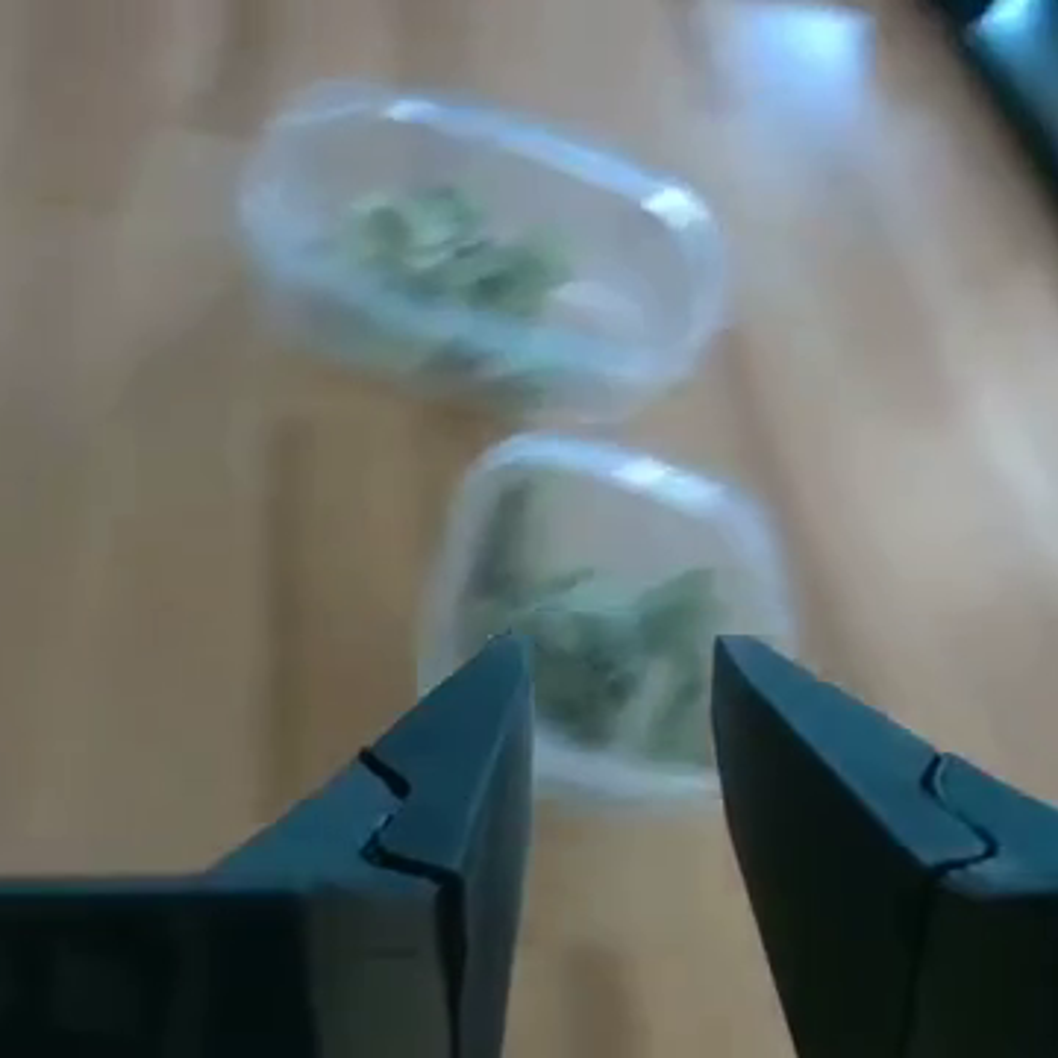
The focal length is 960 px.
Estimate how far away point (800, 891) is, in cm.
8.3
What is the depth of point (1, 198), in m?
0.299
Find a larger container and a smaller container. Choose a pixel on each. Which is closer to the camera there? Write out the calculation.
Larger container: at (365, 142), depth ≈ 32.3 cm
Smaller container: at (606, 553), depth ≈ 24.6 cm
Compare the depths: 24.6 < 32.3
Answer: smaller container
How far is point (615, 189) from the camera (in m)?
0.337
